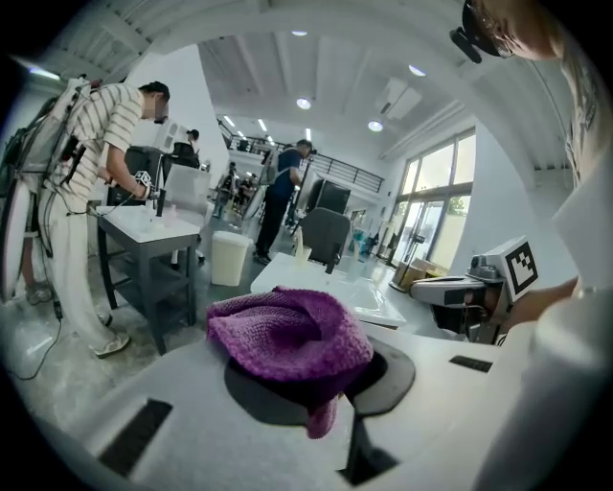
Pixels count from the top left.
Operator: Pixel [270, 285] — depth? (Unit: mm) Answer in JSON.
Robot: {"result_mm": 497}
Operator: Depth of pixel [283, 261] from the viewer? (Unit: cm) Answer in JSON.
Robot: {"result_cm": 76.8}
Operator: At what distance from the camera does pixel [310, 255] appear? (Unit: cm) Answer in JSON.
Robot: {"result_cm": 123.0}
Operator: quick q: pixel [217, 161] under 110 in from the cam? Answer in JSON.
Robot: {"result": false}
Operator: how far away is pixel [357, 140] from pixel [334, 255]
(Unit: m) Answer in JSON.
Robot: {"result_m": 6.974}
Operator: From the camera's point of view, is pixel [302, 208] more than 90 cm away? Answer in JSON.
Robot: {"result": true}
